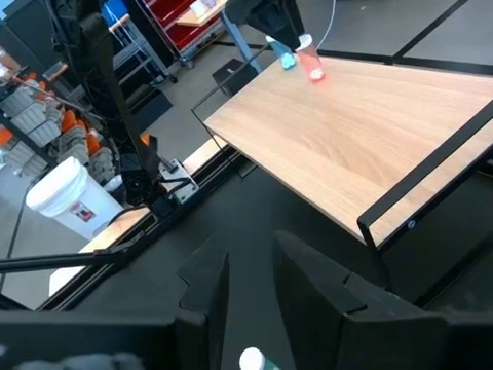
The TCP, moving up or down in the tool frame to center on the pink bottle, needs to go 2.6 inches up.
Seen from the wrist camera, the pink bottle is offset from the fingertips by 4.5 inches to the right.
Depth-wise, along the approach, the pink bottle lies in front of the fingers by 15.3 inches.
